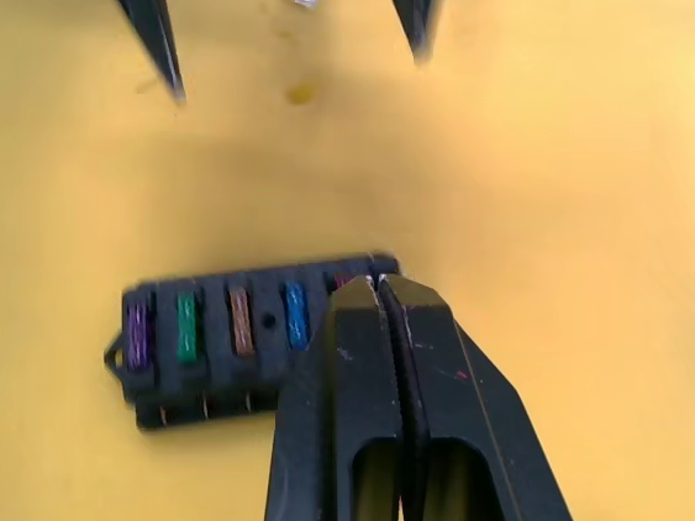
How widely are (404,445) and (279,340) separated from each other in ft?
0.280

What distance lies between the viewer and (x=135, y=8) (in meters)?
0.122

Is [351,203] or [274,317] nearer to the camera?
[274,317]

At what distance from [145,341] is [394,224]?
0.100 metres

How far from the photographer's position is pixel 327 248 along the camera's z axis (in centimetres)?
18.4

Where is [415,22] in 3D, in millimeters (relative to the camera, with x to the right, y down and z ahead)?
(20, -69, 139)

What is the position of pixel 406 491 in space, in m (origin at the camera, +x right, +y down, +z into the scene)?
(0.008, 0.031, 0.065)

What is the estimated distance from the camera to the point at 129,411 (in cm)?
15.8

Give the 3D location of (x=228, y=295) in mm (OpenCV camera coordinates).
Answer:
(-36, 11, 146)

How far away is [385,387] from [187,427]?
0.118 meters

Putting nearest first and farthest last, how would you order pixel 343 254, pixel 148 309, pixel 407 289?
pixel 407 289
pixel 148 309
pixel 343 254

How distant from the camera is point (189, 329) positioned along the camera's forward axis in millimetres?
138

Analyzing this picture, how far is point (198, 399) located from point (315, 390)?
90mm

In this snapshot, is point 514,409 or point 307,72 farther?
point 307,72

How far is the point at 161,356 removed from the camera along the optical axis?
0.458ft

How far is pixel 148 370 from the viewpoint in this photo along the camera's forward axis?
13.6cm

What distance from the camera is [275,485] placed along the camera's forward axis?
5.6cm

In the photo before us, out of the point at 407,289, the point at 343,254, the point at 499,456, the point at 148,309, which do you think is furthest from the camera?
the point at 343,254

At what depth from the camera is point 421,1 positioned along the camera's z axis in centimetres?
13.7

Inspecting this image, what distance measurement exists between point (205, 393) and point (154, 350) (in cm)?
2.0

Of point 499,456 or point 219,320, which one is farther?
point 219,320

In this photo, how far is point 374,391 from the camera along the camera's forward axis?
6.2cm
